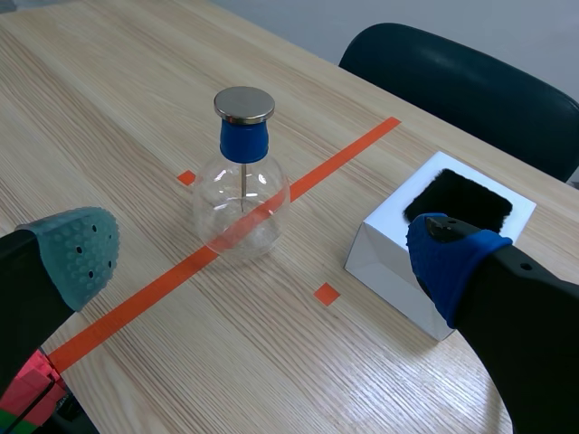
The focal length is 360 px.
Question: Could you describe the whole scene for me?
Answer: A light wood-grain table is marked with a long strip of orange-red tape and a couple of small squares of the same colour. A transparent rounded vessel stands over the strip, and a white box with a dark opening or patch on top sits to the right. Two dark gripper fingers, one with a teal tip and one with a blue covering, reach in from the sides, and a dark chair back is visible behind the table.

Question: Which is at less depth: the spot at column 84, row 48 or the spot at column 299, row 28?
Answer: The spot at column 84, row 48

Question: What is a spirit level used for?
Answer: A spirit level is used to check whether a surface is perfectly horizontal or vertical.

Question: Taking depth into account, what's the distance between the flask near column 242, row 193 and the spot at column 490, row 239 in m?
Answer: 0.240 m

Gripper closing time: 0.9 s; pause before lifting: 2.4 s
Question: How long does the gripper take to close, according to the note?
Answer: The gripper takes 0.9 s to close.

Question: Tell me how far into the scene the flask near column 242, row 193 sits, measured from the camera. [m]
Answer: 0.306 m

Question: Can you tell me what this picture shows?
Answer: A clear round glass-like vessel with a blue neck and a metal disc on top stands on a wooden table near a white box, with gripper fingers at the edges.

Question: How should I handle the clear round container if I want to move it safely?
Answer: Gently, keeping it upright

